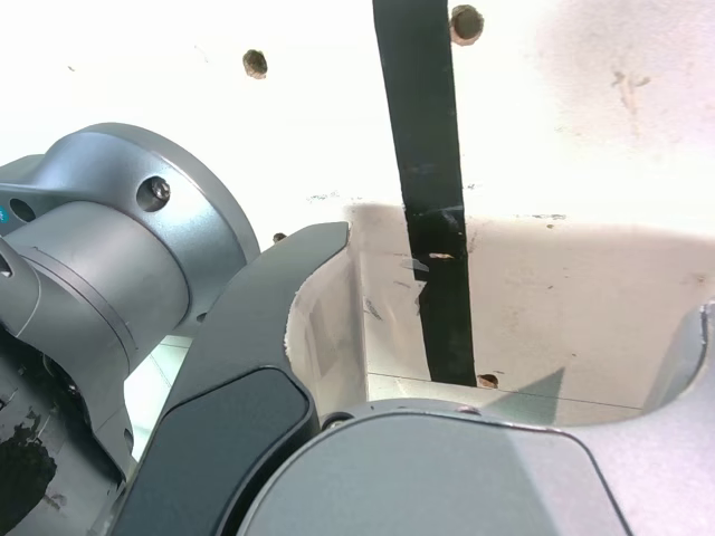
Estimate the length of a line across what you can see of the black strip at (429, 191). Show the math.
Physical span ≈ 2.0 cm
Endpoints: (402, 194), (462, 189)
Apparent span = √((462 − 402)² + (194 − 189)²) = 60 px
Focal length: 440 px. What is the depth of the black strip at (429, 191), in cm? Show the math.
Depth = focal length × physical span ÷ apparent span = 440 × 2.0 ÷ 60 = 14.7 cm
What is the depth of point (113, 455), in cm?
15.2
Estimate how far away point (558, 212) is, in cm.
13.5
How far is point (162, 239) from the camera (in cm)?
16.9
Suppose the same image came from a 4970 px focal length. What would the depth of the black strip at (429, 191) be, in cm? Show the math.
Depth = focal length × physical span ÷ apparent span = 4970 × 2.0 ÷ 60 = 165.7 cm
